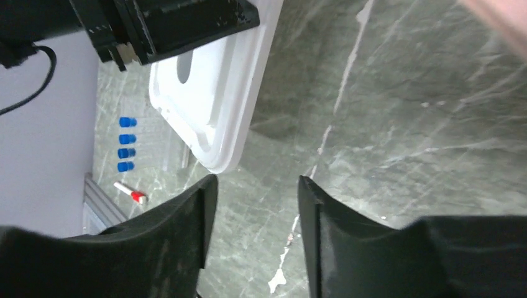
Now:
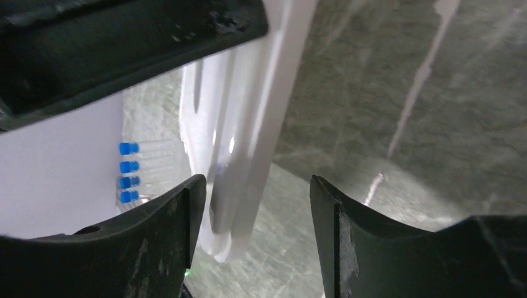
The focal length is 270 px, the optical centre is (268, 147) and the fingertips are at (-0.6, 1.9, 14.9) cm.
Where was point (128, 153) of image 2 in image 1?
[127, 125]
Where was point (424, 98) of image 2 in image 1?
[353, 73]
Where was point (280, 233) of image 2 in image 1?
[259, 185]
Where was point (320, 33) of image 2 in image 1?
[286, 32]
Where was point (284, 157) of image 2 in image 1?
[261, 124]
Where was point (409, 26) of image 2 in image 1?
[343, 29]
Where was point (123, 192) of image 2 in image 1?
[120, 162]
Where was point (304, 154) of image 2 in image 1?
[277, 119]
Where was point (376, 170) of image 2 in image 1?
[327, 123]
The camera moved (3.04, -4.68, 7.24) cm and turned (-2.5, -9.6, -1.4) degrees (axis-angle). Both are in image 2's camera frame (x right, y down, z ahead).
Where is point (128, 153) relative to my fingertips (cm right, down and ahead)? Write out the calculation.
Match in image 1: (127, 125)
Lens distortion: small
Corrected for the turn = (127, 125) rotated by (2.5, 9.6, 1.4) degrees = (181, 112)
Parallax in x = 181 - 128 = 53 px
Pixels from centre = 181 - 268 = -87 px
Depth = (focal length × move right - pixels from centre × move ahead) / parallax = (270 × 3.04 - (-87) × 7.24) / 53 = (820.8 - (-629.88)) / 53 = 1450.68 / 53 = 27.4 cm
Right of the camera = (x - centre x) × depth / focal length = (128 - 268) × 27.4 / 270 = -14.2 cm
Down from the camera = (y - centre y) × depth / focal length = (153 - 147) × 27.4 / 270 = 0.6 cm
Offset = (right, down, depth) - fingertips = (-14.2, 0.6, 27.4) - (-0.6, 1.9, 14.9) = (-13.6, -1.3, 12.5) cm
Between the fingers? no
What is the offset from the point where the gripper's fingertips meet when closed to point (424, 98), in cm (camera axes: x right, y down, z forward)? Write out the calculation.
Match in image 1: (353, 73)
Lens distortion: small
Corrected for the turn = (353, 73) rotated by (2.5, 9.6, 1.4) degrees = (410, 57)
Parallax in y = 57 - 98 = -41 px
Pixels from centre = 57 - 147 = -90 px
Depth = (focal length × move down - pixels from centre × move ahead) / parallax = (270 × (-4.68) - (-90) × 7.24) / (-41) = (-1263.6 - (-651.6)) / (-41) = -612 / (-41) = 14.9 cm
Right of the camera = (x - centre x) × depth / focal length = (424 - 268) × 14.9 / 270 = 8.6 cm
Down from the camera = (y - centre y) × depth / focal length = (98 - 147) × 14.9 / 270 = -2.7 cm
Offset = (right, down, depth) - fingertips = (8.6, -2.7, 14.9) - (-0.6, 1.9, 14.9) = (9.2, -4.6, 0.0) cm
Between the fingers? no
